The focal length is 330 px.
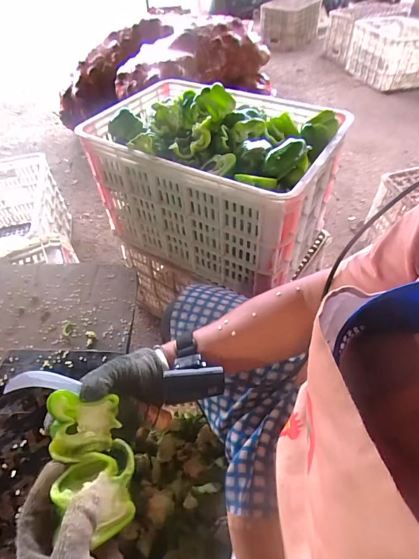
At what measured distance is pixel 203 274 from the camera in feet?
2.615

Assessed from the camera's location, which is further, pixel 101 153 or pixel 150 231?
pixel 150 231

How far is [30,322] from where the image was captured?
0.643 metres

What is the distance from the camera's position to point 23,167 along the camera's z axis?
119.1 centimetres

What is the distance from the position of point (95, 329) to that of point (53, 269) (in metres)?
0.194

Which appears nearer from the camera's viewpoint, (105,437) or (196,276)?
(105,437)

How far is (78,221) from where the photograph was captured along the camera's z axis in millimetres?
1339

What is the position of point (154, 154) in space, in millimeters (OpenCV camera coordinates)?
(-108, -242, 645)

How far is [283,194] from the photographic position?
528 mm

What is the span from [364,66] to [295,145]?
2.331 m

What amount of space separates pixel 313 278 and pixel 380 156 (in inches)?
62.88

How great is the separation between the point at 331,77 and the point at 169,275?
7.566 ft

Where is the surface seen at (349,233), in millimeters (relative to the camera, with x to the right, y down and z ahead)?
(543, -178, 1283)

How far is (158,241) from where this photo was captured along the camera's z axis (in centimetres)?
81.1

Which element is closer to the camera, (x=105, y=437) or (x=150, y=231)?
(x=105, y=437)

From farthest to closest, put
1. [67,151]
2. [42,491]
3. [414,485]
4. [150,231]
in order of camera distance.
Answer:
[67,151]
[150,231]
[42,491]
[414,485]

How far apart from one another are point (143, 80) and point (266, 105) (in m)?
0.762

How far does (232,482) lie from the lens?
41.1cm

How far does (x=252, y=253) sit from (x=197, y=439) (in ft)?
1.216

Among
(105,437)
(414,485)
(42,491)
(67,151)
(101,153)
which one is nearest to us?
(414,485)

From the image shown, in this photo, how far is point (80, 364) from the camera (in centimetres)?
57.1

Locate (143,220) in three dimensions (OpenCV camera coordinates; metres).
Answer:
(-0.155, -0.140, 0.784)

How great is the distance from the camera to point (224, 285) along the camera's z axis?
77.7 cm
